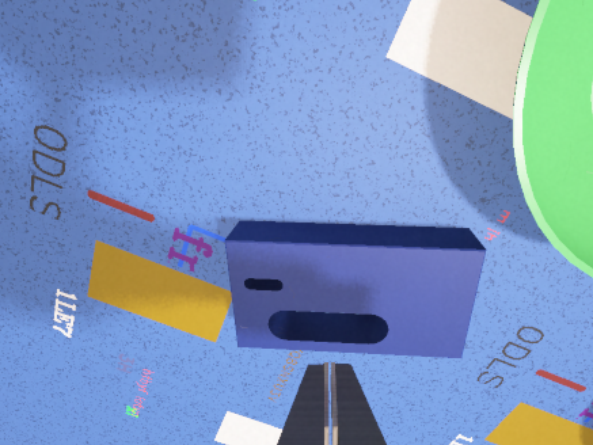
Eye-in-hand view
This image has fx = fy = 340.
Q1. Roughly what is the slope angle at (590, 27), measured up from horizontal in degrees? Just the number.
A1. 32

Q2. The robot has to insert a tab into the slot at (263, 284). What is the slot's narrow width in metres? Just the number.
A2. 0.005

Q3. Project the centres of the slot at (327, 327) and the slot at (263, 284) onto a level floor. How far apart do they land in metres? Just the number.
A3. 0.030

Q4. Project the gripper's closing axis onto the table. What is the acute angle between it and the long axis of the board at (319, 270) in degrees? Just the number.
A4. 0

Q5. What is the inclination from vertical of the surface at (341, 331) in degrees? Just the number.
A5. 0

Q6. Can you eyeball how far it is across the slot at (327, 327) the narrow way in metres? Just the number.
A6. 0.015

